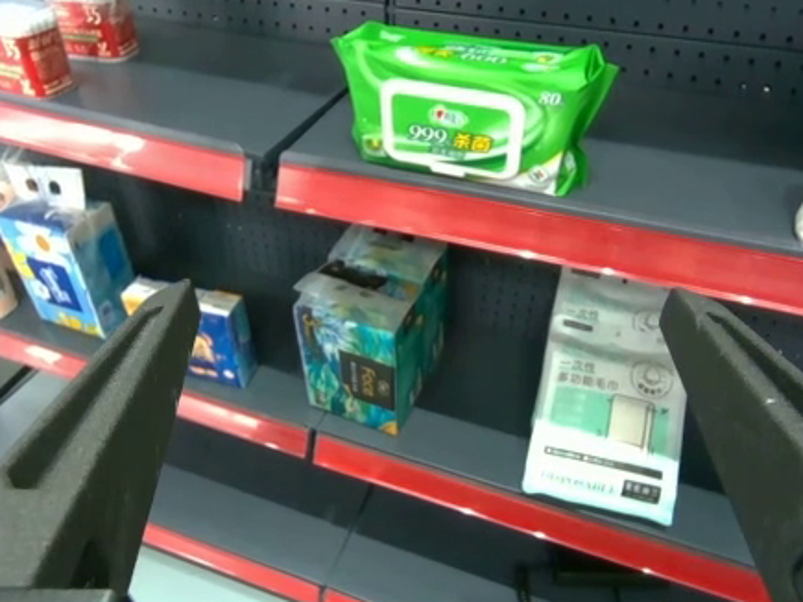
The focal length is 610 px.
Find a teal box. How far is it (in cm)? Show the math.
Pixel: (63, 242)
Endpoints: (25, 285), (122, 241)
Span in the image = √((122 - 25)² + (285 - 241)²) = 107 px
True span ≈ 15.0 cm
Depth = focal length × true span / span in the image = 610 × 15.0 / 107 = 85.5 cm
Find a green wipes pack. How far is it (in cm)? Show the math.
Pixel: (473, 108)
Endpoints: (351, 96), (590, 121)
Span in the image = √((590 - 351)² + (121 - 96)²) = 240 px
True span ≈ 18.7 cm
Depth = focal length × true span / span in the image = 610 × 18.7 / 240 = 47.5 cm
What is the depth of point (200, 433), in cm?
119.0
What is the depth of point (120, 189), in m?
0.915
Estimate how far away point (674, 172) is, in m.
0.525
